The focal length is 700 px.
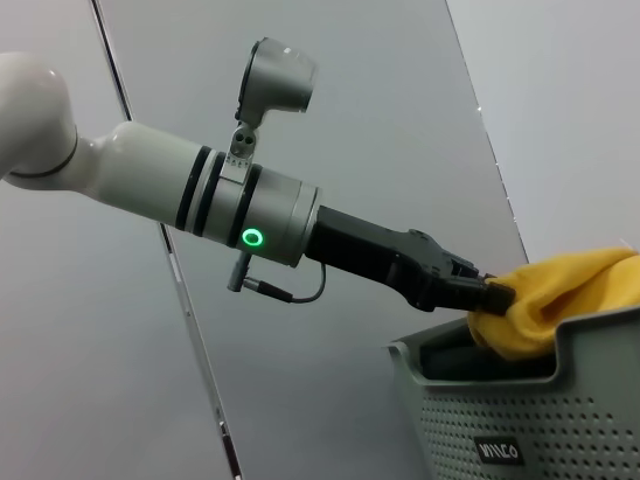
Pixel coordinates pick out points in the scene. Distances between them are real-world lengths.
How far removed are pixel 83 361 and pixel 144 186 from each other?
0.33 meters

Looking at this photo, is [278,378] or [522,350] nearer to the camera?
[522,350]

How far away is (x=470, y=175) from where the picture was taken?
85.6 centimetres

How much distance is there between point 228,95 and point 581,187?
1.317ft

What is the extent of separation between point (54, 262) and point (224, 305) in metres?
0.18

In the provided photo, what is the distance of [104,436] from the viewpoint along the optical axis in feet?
2.37

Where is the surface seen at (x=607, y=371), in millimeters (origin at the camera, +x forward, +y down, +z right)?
(426, 80, 173)

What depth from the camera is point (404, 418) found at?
0.78 m

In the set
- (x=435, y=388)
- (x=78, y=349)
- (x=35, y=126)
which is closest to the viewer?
(x=35, y=126)

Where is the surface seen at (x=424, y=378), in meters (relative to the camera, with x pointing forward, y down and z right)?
(0.628, 0.124, 0.093)

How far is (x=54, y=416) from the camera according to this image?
2.347ft

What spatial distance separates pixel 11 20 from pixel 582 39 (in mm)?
595

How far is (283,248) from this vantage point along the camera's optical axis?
48.4cm

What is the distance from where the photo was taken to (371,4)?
2.876ft

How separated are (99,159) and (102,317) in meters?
0.32

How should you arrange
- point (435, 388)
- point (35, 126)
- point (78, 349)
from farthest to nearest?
1. point (78, 349)
2. point (435, 388)
3. point (35, 126)

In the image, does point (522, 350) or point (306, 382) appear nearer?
point (522, 350)

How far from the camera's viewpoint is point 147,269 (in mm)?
759

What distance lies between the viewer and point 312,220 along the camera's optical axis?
480mm

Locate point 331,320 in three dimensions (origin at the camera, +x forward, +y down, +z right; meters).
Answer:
(0.787, 0.090, 0.012)

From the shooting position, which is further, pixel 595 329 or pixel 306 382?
pixel 306 382

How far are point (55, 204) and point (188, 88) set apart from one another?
7.65 inches

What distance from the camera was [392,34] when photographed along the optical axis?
87.5 cm
